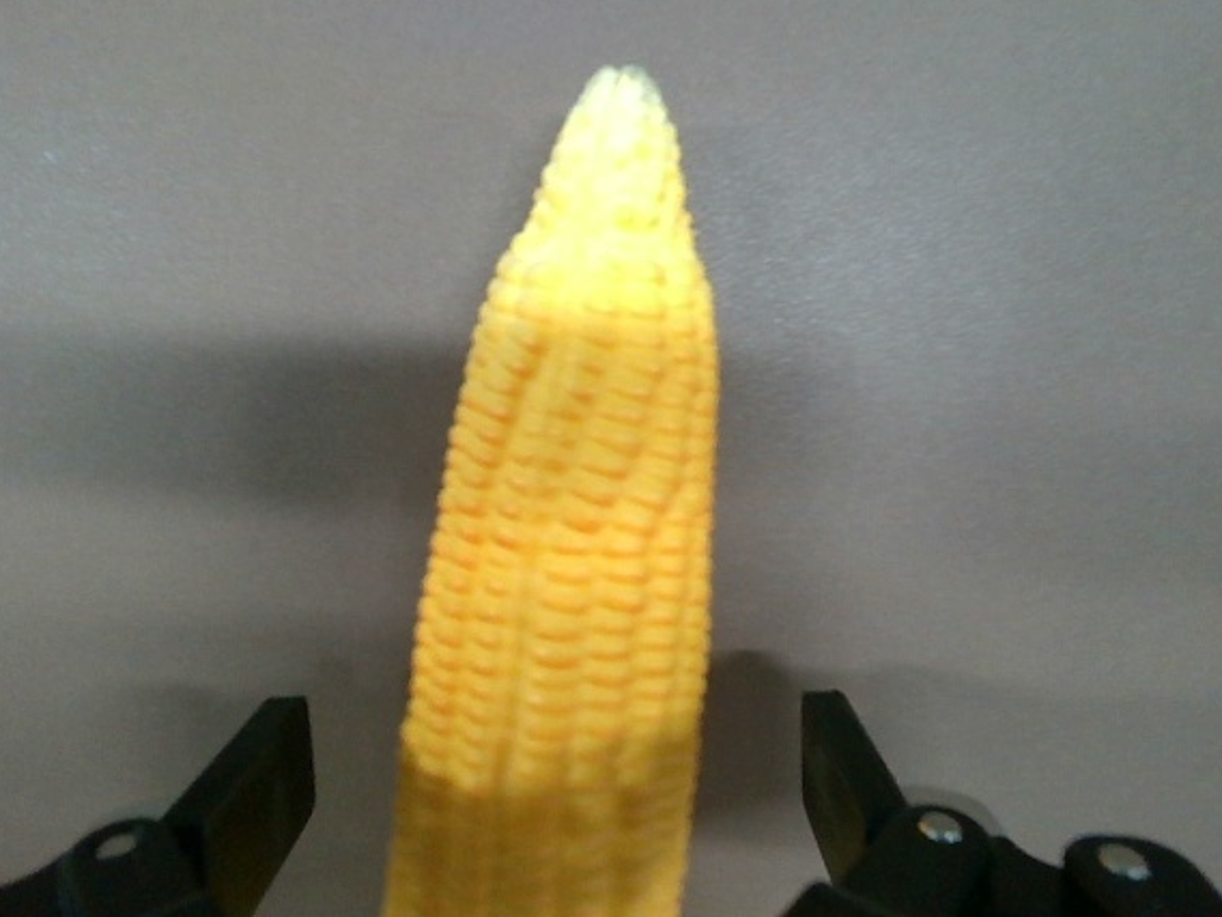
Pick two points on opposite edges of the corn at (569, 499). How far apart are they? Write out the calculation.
Physical span ~ 4.3 cm
Edge pixels: (442, 486), (711, 514)
Span in the image = sqrt((711 - 442)**2 + (514 - 486)**2) = 270 px
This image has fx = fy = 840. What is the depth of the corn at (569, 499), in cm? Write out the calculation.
Distance from the camera = focal length * physical span / span in the image = 840 * 4.3 / 270 = 13.4 cm
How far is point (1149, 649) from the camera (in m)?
0.158
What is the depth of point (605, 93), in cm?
13.0
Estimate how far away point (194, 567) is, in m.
0.158
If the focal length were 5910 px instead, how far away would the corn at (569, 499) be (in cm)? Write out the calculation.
Distance from the camera = focal length * physical span / span in the image = 5910 * 4.3 / 270 = 94.1 cm
